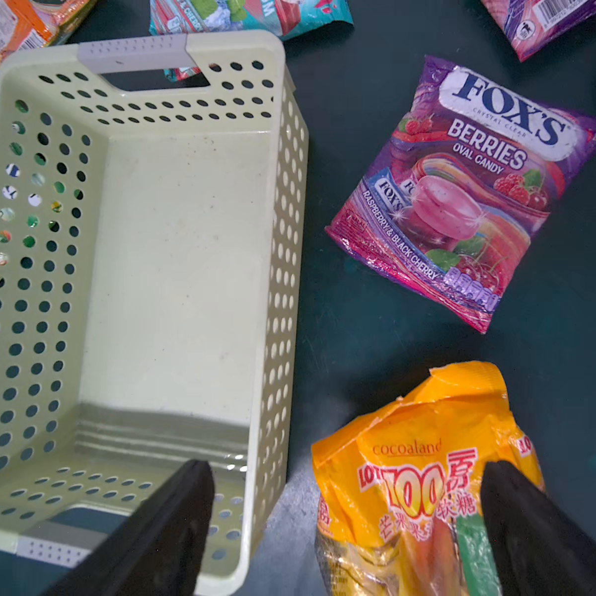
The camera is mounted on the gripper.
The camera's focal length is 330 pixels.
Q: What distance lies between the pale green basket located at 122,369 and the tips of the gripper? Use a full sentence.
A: The distance separating the pale green basket from the fingertips is 26.7 cm.
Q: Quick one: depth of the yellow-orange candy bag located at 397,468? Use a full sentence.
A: Relative to the camera, the yellow-orange candy bag located at 397,468 sits at a depth of 19.7 cm.
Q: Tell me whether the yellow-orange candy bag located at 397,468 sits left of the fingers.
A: No.
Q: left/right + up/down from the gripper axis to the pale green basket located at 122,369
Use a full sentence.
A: The sideways and vertical offset from the gripper's axis to the pale green basket located at 122,369 is 18.8 cm to the left and 9.5 cm down.
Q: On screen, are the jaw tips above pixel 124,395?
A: No.
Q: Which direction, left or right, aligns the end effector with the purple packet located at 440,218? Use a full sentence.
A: To center on the purple packet located at 440,218, the arm must translate right.
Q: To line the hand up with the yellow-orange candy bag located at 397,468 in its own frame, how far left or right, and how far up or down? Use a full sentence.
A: To line the gripper up with the yellow-orange candy bag located at 397,468 in its own frame, it should move 3.3 cm to the right and 8.7 cm down.
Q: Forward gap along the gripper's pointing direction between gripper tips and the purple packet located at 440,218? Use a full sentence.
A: Measured along the approach axis, the fingertips are short of the purple packet located at 440,218 by 17.3 cm.
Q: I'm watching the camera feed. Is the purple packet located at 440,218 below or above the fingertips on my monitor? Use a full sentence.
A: In the picture, the purple packet located at 440,218 is above the fingertips.
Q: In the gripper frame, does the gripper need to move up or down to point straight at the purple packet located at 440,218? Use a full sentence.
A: In gripper coordinates, the vertical direction toward the purple packet located at 440,218 is up.
